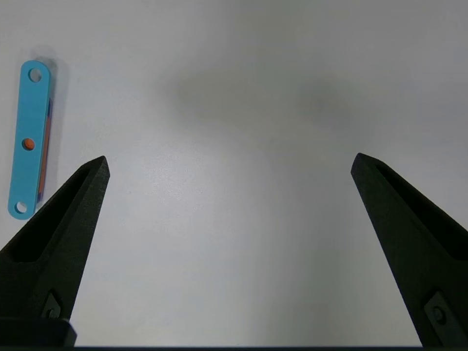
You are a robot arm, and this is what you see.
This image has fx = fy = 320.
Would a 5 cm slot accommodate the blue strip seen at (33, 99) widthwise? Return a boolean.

True

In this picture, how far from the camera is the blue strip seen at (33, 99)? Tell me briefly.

Roughly 22.6 cm from the viewpoint.

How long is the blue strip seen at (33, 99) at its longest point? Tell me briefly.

It comes to about 11.9 cm.

